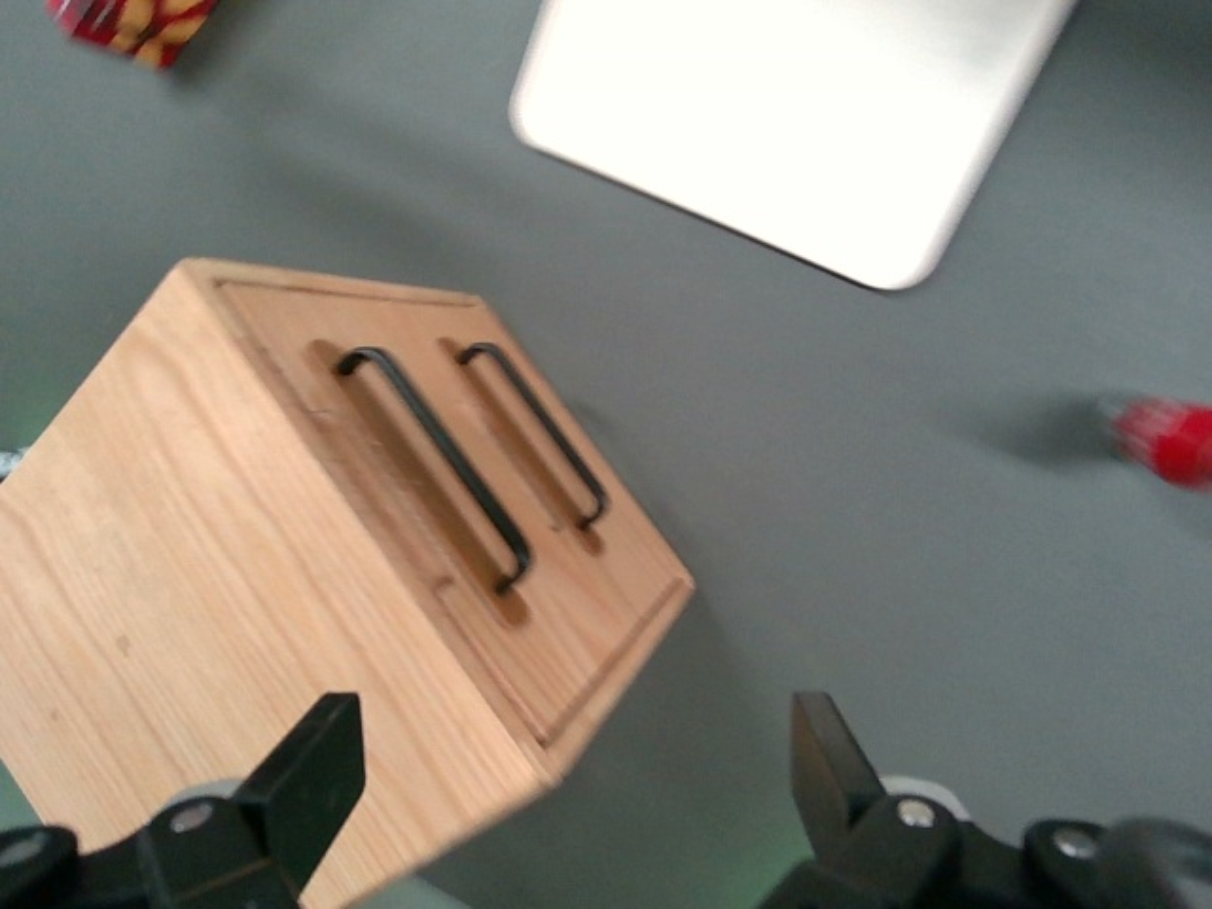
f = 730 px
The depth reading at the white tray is 57 cm.
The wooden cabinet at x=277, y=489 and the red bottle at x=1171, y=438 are 52 cm apart.
